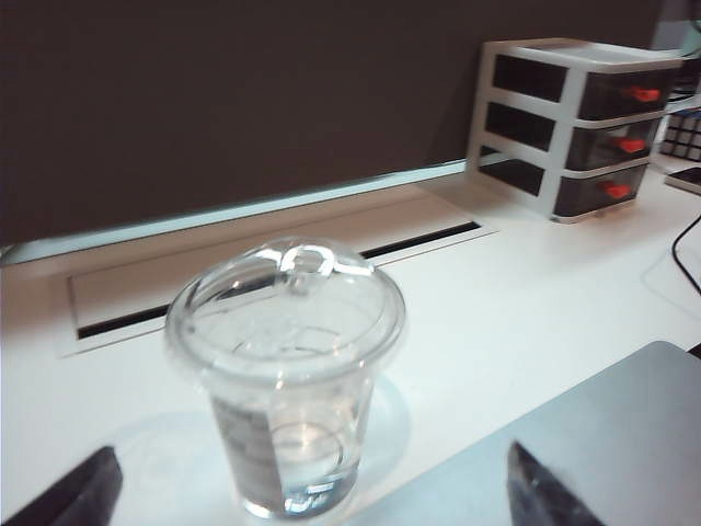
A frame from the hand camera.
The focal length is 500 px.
the cup @ (288, 373) depth value: 17 centimeters
the surface at (84, 250) depth: 46 centimeters
the surface at (73, 150) depth (from camera): 40 centimeters
the surface at (533, 312) camera range: 38 centimeters
nearer to lens (the surface at (377, 344) / the surface at (96, 225)): the surface at (377, 344)
